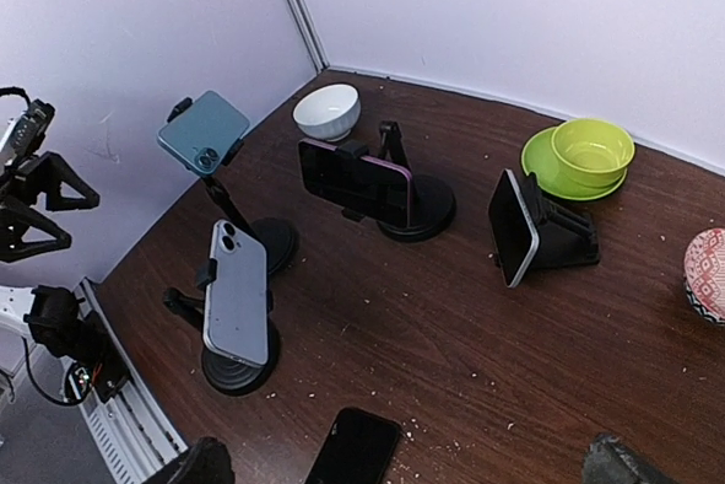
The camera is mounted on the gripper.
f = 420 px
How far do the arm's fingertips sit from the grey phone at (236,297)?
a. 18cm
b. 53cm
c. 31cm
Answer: c. 31cm
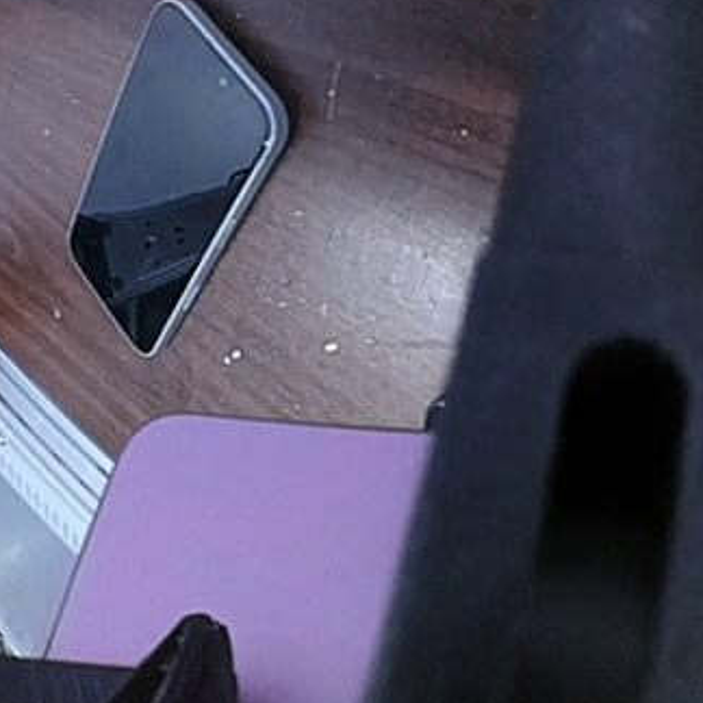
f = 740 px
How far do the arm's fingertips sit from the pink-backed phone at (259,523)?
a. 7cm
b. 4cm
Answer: b. 4cm
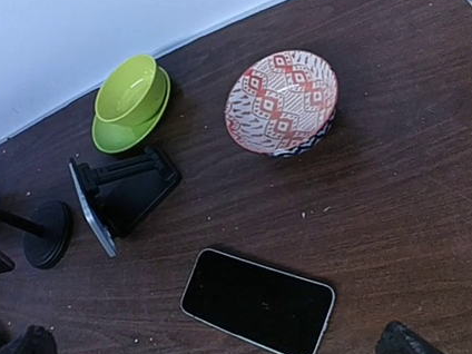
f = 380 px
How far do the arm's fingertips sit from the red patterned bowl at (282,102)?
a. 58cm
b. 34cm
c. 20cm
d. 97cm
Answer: b. 34cm
